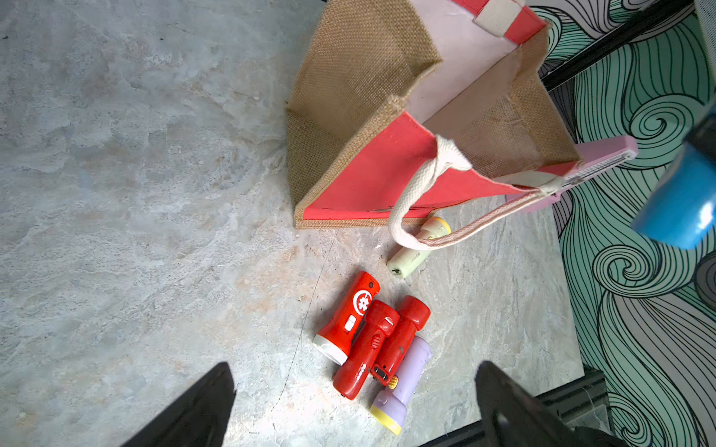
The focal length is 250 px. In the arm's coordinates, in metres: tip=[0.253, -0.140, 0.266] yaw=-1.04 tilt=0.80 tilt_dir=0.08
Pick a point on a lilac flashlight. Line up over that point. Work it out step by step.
Lilac flashlight: pixel (389, 408)
Where the gripper would land: (270, 315)
Gap right in the image ≈ 0.152 m
Gap up in the image ≈ -0.112 m
Image right, in the arm's axes = (cos(yaw), sin(yaw)) = (cos(-1.04), sin(-1.04)) = (0.506, -0.862)
Image up, in the arm's axes = (-sin(yaw), cos(yaw)) = (0.862, 0.506)
Move = gap right · image right + gap up · image up = 0.152 · (0.506, -0.862) + (-0.112) · (0.862, 0.506) = (-0.020, -0.188) m
Goal = tip + move = (0.253, -0.140) + (-0.020, -0.188) = (0.233, -0.328) m
Length of the move = √((-0.020)² + (-0.188)²) = 0.189 m
Lined up already (within 0.02 m)? 0.189 ≥ 0.02, so no
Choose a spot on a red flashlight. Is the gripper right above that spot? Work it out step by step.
Red flashlight: pixel (381, 317)
Where the gripper would land: (270, 315)
Gap right in the image ≈ 0.143 m
Gap up in the image ≈ -0.005 m
Image right, in the arm's axes = (cos(yaw), sin(yaw)) = (cos(-1.04), sin(-1.04)) = (0.506, -0.862)
Image up, in the arm's axes = (-sin(yaw), cos(yaw)) = (0.862, 0.506)
Move = gap right · image right + gap up · image up = 0.143 · (0.506, -0.862) + (-0.005) · (0.862, 0.506) = (0.068, -0.126) m
Goal = tip + move = (0.253, -0.140) + (0.068, -0.126) = (0.321, -0.266) m
Length of the move = √(0.068² + (-0.126)²) = 0.143 m
Lined up (within 0.02 m)? 0.143 ≥ 0.02, so no
